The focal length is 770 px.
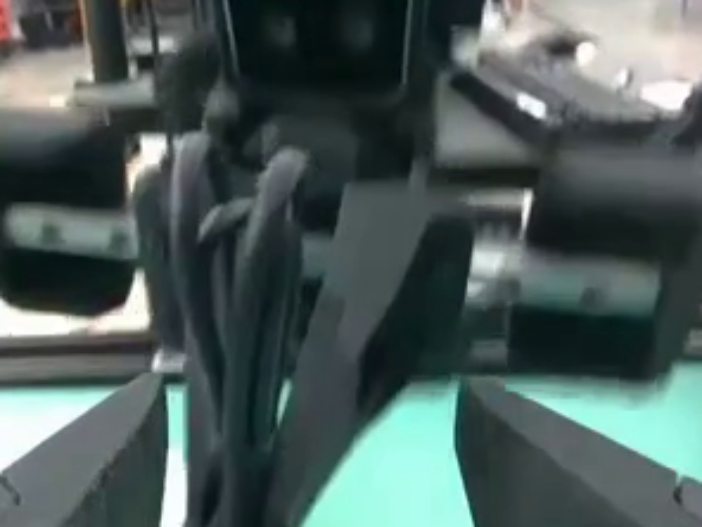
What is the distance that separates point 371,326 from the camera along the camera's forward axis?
139 mm

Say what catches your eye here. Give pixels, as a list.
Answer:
- black USB-C cable (238, 411)

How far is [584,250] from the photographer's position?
18.2 centimetres

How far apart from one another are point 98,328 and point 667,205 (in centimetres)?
55.5

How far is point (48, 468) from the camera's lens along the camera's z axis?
7.1cm

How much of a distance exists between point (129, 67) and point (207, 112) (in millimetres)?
905

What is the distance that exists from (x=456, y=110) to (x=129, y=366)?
0.611m

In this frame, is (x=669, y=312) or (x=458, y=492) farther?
(x=458, y=492)

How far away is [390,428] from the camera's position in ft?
1.760

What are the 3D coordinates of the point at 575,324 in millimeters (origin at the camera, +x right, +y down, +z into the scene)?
(52, 14, 189)

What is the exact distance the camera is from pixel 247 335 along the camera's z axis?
12.4 cm

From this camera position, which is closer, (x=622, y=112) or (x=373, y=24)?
(x=373, y=24)

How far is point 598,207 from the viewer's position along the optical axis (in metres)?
0.176

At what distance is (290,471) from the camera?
12.6cm

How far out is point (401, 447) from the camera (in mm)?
518

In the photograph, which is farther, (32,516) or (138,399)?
(138,399)

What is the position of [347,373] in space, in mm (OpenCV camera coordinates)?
(-1, 19, 134)
